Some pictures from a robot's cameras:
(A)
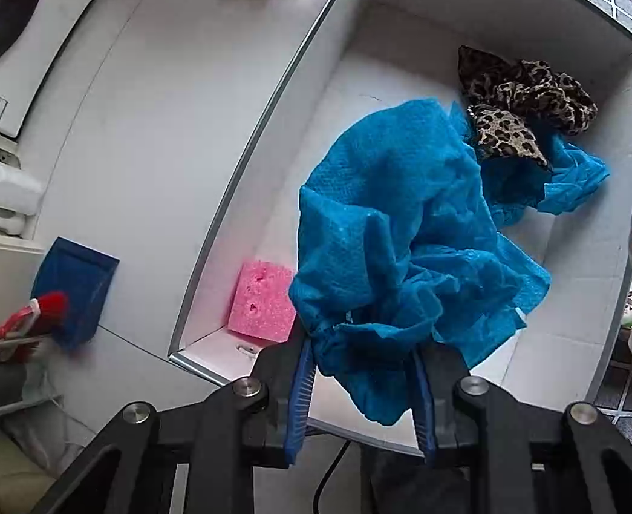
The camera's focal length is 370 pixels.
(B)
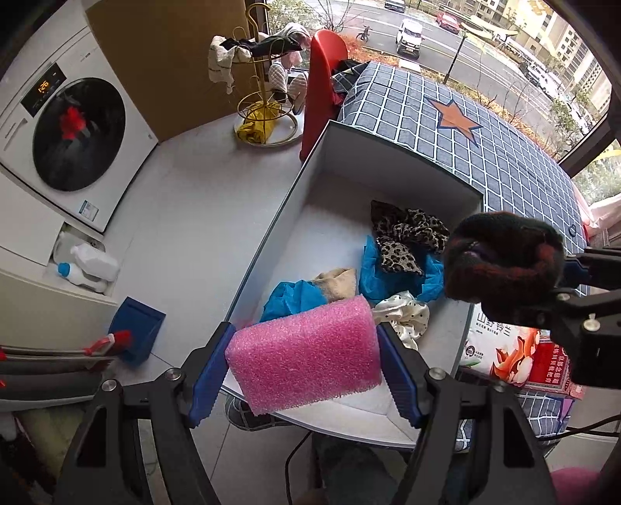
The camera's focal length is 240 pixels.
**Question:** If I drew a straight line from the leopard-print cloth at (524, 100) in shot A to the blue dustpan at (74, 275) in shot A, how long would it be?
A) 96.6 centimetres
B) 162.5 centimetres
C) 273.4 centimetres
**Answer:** A

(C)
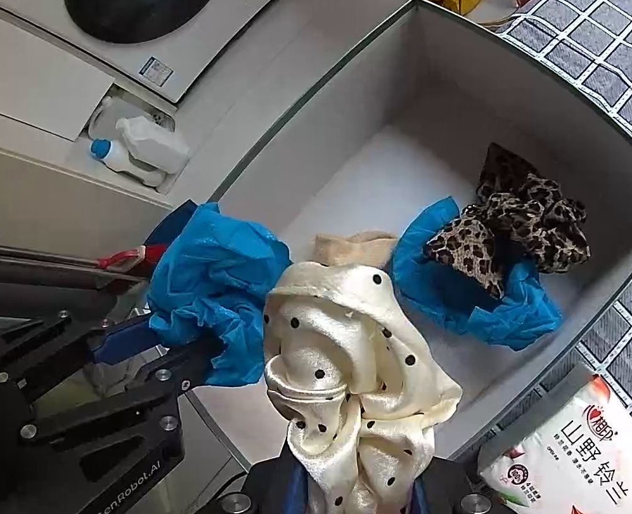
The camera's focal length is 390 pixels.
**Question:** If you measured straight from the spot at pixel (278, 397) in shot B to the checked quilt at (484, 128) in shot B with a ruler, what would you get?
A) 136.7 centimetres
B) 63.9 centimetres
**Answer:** B

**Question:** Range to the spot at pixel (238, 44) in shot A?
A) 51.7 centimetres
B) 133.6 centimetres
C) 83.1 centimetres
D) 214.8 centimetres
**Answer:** C

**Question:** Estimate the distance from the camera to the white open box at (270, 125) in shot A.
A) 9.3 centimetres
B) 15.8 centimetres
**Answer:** B

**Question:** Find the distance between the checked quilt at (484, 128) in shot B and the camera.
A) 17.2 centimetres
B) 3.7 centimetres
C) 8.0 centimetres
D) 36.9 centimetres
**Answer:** D

